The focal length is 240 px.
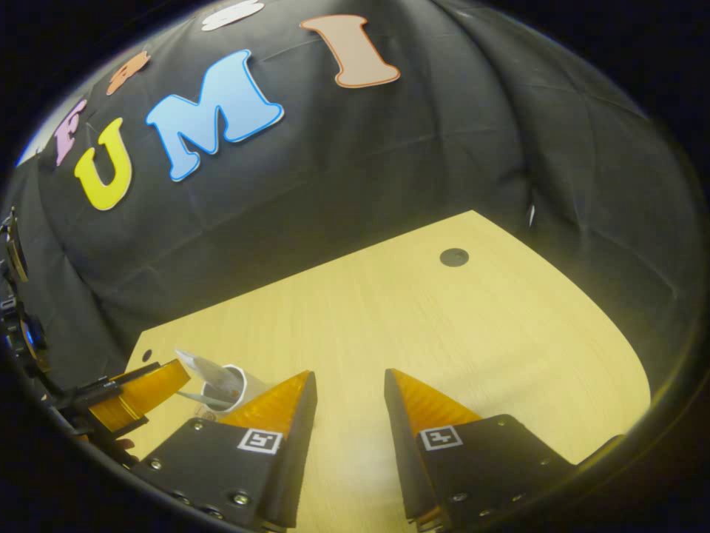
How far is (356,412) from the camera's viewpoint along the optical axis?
231 mm

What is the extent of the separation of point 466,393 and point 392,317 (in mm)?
168

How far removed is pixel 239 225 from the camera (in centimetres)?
53.5

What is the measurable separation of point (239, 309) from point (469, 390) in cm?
47.0

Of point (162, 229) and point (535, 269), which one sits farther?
point (162, 229)

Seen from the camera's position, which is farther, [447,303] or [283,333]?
[283,333]

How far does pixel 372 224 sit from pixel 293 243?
19.5 centimetres

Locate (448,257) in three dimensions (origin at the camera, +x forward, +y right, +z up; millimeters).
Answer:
(426, 172, 21)

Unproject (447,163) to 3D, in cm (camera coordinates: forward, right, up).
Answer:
(51.2, 22.2, 28.4)

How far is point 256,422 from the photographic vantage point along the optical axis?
0.256ft

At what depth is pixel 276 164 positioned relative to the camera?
461 millimetres

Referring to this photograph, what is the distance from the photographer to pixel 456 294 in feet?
1.133

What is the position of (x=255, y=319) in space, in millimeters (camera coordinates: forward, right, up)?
(439, -195, -114)

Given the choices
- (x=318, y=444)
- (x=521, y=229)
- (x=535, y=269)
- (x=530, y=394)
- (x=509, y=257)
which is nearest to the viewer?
(x=530, y=394)

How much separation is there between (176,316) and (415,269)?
811 millimetres

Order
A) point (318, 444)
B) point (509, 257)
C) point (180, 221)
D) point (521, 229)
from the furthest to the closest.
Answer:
point (521, 229), point (180, 221), point (509, 257), point (318, 444)

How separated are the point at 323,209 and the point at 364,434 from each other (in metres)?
0.490

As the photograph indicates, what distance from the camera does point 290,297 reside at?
47.0 cm

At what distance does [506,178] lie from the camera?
1.713 feet

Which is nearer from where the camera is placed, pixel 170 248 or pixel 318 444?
pixel 318 444

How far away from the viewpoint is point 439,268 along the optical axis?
1.349ft

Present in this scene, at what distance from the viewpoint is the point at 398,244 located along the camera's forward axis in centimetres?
52.3

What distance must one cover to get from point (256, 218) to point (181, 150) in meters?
0.296
